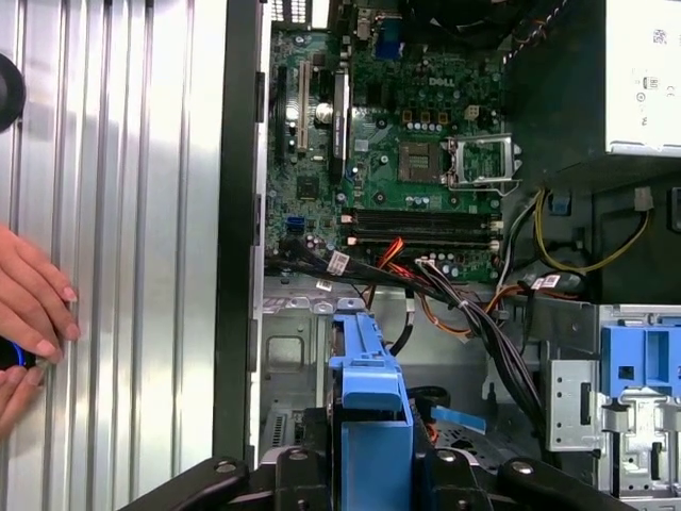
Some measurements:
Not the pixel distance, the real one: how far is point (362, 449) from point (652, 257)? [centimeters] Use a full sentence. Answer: A string stretched from point (362, 449) to point (652, 257) would measure 36.9 cm.
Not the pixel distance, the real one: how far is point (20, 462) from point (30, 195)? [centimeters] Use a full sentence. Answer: A string stretched from point (20, 462) to point (30, 195) would measure 25.6 cm.
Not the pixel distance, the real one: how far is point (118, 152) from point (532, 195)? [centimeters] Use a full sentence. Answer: A string stretched from point (118, 152) to point (532, 195) would measure 42.1 cm.
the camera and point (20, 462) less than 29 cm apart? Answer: no
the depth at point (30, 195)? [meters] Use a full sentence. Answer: The estimated depth of point (30, 195) from the camera is 0.405 m.
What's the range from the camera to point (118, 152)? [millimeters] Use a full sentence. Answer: From where the picture was taken, point (118, 152) is about 414 mm away.
